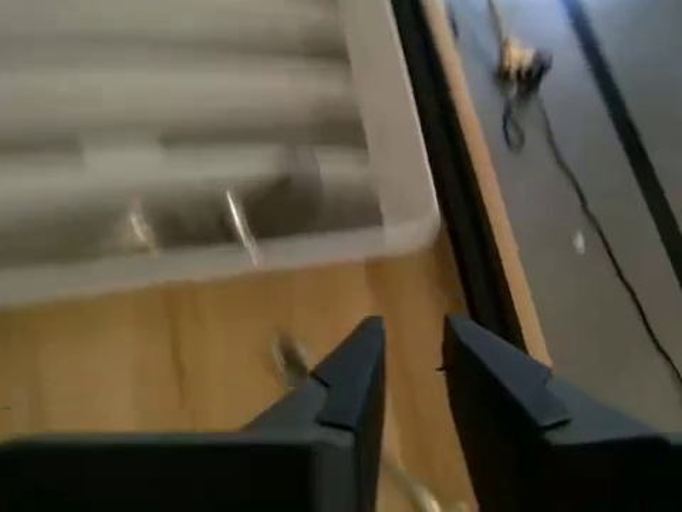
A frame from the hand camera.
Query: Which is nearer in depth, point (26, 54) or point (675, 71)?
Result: point (26, 54)
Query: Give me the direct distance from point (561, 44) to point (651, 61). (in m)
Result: 0.33
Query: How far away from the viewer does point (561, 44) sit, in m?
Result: 1.47
